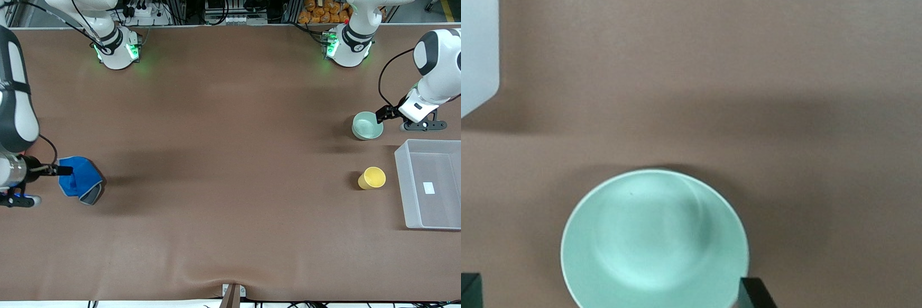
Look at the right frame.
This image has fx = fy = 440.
Looking at the image, how far left or right of the fingertips is the bowl at 655,256 in metres?
=> Approximately 0.023 m to the right.
find the forward offset of the bowl at 655,256 from the fingertips along the tool axis
(in metres)
=> About 0.158 m, forward only.
